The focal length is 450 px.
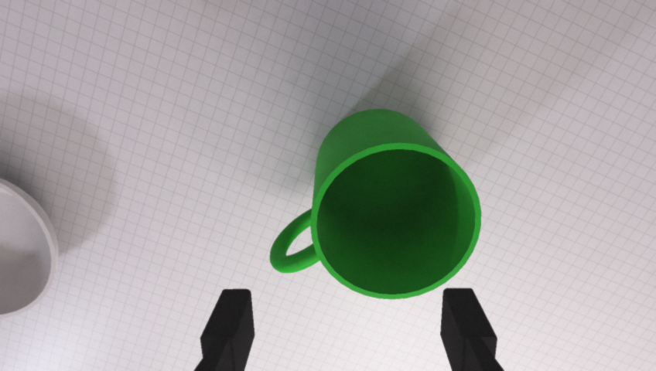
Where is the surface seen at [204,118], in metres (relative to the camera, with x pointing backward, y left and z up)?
(-0.299, 0.082, 0.045)

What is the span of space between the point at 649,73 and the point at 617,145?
49mm

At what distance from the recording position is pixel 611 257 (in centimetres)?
33.3

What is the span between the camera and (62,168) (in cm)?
31.0

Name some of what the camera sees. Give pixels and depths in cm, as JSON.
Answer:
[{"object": "mug", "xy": [384, 209], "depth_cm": 31.6}]

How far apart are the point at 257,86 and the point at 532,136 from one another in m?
0.186

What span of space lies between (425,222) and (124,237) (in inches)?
8.46

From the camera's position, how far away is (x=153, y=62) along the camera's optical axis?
0.287 m

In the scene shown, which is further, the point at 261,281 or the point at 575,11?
the point at 261,281

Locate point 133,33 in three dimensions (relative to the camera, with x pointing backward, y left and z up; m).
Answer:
(-0.281, 0.122, 0.095)

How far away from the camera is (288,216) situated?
0.322 metres

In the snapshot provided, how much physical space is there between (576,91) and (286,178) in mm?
200

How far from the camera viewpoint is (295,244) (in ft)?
1.080

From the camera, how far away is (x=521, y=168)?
310mm

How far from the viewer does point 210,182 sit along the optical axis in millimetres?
313

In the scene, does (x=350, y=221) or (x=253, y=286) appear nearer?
(x=350, y=221)

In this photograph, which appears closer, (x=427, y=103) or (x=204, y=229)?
(x=427, y=103)

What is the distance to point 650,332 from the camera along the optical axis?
354 mm
